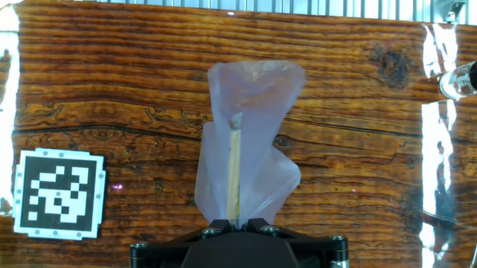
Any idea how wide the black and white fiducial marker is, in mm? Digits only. 178
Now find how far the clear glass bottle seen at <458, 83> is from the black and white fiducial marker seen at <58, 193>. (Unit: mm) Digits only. 851
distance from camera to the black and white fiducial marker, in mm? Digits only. 695
